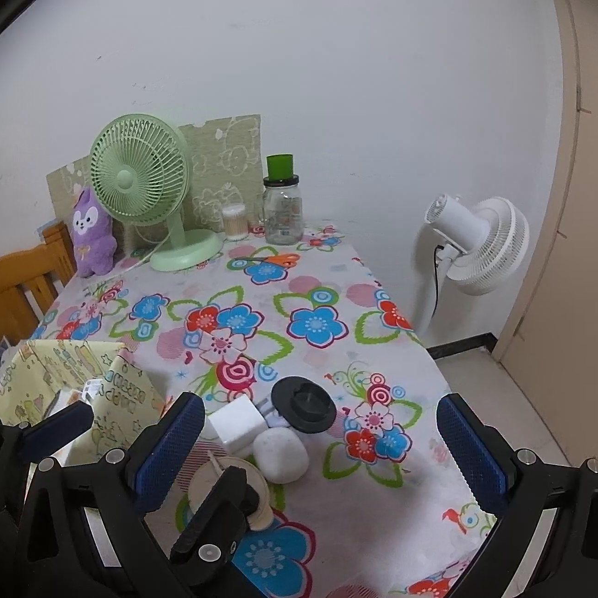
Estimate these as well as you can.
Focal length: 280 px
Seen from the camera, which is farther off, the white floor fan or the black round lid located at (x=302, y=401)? the white floor fan
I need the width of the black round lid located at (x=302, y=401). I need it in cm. 4.7 centimetres
